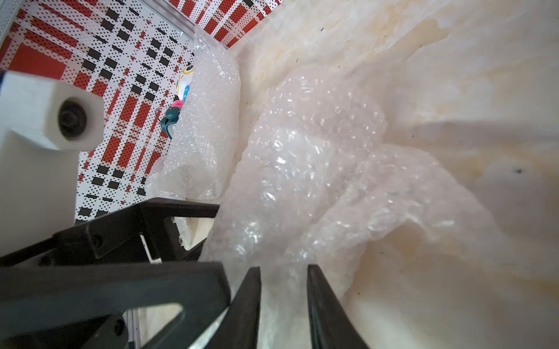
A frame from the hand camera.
What distance separates point (445, 312) from the camera (metres)? Answer: 0.104
Point (424, 126) vs point (487, 153): is the first one nearer the camera? Answer: No
Estimate how far from the lens point (511, 276) is. In metres, please. Answer: 0.091
Tell me how far into the scene point (77, 304) sits, measured from the camera. In metres, please. Answer: 0.062
